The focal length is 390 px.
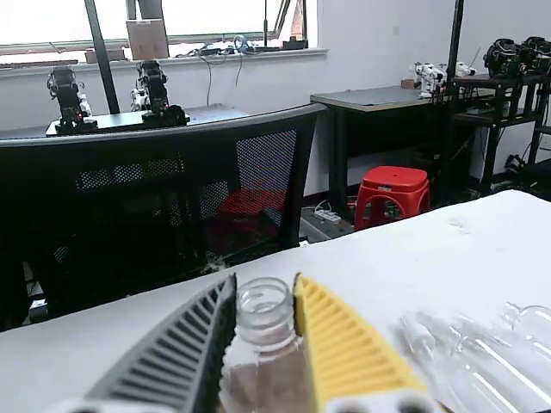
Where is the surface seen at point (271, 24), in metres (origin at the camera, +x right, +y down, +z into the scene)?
(-0.028, -1.025, 2.171)

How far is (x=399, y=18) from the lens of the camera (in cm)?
232.8

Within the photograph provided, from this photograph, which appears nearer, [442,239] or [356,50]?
[442,239]

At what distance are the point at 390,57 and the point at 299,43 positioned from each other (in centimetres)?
60.0

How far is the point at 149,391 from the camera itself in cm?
8.0

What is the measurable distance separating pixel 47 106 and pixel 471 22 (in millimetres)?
2410

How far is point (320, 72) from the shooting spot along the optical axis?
226.8cm

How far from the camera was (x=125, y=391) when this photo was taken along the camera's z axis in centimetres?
7.9

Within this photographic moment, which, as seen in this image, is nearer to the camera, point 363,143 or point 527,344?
point 527,344

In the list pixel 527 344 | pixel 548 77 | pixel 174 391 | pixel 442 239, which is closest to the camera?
pixel 174 391

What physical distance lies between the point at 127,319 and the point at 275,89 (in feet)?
6.386

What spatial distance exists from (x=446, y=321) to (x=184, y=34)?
6.744ft

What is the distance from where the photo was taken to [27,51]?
1.852m

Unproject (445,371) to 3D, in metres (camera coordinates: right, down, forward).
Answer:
(0.148, 0.142, 0.342)

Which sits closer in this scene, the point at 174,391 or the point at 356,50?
the point at 174,391

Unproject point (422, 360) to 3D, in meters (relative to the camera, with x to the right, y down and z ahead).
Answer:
(0.132, 0.137, 0.354)

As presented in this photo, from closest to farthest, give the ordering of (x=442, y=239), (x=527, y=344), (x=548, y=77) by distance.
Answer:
1. (x=527, y=344)
2. (x=442, y=239)
3. (x=548, y=77)

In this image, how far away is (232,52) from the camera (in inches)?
82.22

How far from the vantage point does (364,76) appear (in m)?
2.377

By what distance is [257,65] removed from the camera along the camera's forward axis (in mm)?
2129

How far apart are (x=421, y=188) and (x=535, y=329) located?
1.360m

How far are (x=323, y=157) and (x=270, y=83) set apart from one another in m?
0.547

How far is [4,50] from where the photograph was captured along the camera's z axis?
1.821 metres
